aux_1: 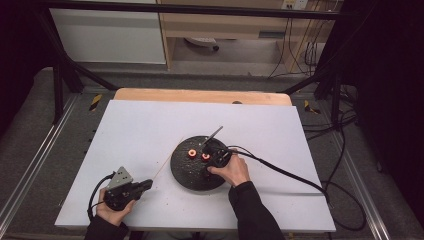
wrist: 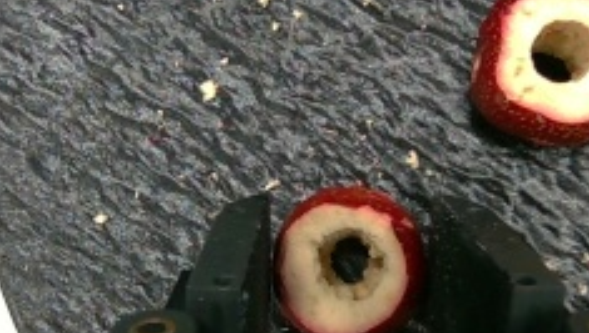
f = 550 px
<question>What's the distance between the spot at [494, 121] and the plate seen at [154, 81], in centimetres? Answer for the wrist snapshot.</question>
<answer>About 7.8 centimetres.</answer>
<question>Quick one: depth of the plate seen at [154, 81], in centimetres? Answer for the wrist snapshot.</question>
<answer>About 13.2 centimetres.</answer>
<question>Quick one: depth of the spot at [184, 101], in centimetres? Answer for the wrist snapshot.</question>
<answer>About 13.1 centimetres.</answer>
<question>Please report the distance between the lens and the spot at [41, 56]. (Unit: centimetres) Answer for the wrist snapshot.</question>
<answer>About 13.1 centimetres.</answer>
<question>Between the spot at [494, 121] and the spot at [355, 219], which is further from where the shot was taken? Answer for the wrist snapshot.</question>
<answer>The spot at [494, 121].</answer>
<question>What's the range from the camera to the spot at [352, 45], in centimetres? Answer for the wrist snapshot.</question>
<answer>About 12.5 centimetres.</answer>
